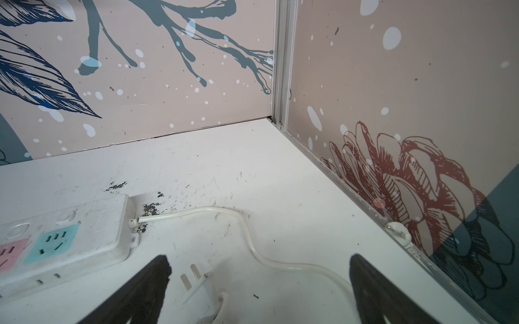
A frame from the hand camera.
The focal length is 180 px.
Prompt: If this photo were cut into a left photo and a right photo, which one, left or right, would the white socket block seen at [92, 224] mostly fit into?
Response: left

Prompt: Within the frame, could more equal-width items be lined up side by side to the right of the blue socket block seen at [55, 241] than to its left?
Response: yes

